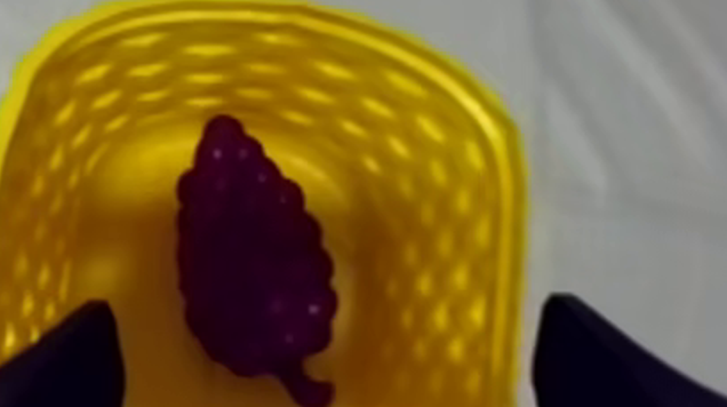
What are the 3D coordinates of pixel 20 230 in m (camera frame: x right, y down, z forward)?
(-0.109, 0.009, 0.201)

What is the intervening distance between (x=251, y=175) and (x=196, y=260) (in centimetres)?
4.1

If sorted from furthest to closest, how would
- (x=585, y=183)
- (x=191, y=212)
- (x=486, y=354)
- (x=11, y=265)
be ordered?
(x=585, y=183)
(x=191, y=212)
(x=486, y=354)
(x=11, y=265)

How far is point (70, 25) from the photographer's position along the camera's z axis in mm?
207

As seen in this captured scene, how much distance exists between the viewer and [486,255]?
24.9 centimetres

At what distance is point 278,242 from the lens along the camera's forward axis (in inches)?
10.67

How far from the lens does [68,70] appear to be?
218mm

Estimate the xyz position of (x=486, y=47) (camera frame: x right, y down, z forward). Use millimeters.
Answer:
(69, -87, 376)

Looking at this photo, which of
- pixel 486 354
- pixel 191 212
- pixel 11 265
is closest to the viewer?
pixel 11 265

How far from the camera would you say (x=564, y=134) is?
1.236 feet

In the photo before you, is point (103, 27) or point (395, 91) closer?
point (103, 27)

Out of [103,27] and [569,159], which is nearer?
[103,27]

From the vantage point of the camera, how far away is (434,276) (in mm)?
277

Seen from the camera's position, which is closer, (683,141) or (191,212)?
(191,212)

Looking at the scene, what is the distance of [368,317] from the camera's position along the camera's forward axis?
12.18 inches

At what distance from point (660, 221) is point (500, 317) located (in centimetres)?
19.5

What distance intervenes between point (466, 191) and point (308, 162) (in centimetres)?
9.1

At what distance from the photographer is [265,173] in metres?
0.277

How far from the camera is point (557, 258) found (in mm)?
358

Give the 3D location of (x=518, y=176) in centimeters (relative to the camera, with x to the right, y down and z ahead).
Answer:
(5.6, -0.9, 24.5)

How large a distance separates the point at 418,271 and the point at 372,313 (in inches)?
1.37

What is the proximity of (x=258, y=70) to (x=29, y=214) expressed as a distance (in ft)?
0.351

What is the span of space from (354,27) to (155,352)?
0.163 m
